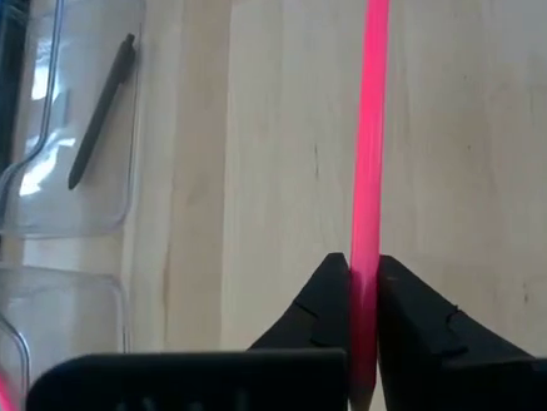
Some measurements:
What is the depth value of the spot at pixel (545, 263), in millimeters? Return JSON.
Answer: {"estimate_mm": 217}
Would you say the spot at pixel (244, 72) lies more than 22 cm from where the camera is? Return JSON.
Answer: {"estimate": true}
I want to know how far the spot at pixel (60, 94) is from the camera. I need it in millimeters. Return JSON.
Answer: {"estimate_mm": 415}
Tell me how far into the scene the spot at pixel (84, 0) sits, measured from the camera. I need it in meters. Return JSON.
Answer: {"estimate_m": 0.423}
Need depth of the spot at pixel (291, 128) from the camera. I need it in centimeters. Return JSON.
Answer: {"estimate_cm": 30.2}
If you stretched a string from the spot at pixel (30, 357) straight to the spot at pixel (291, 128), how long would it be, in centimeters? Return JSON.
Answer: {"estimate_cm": 30.0}
